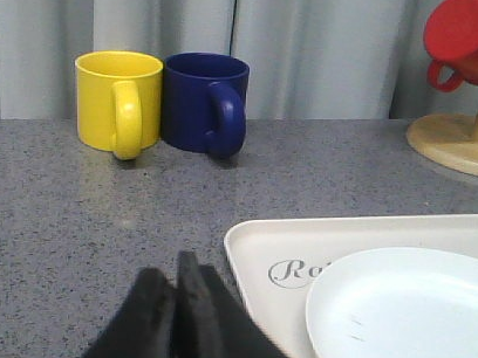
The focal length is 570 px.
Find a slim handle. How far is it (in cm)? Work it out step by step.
Position in the image: (226, 138)
Edges: (224, 157), (228, 86)
Size in pixels = √((228 - 224)² + (157 - 86)²) = 71 px
Real size ≈ 7.0 cm
Depth = focal length × real size / size in pixels = 570 × 7.0 / 71 = 56.2 cm
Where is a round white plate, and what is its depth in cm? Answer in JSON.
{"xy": [429, 337], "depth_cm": 35.9}
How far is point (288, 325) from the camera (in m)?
0.364
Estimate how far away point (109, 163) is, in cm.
56.1
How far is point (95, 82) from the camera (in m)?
0.552
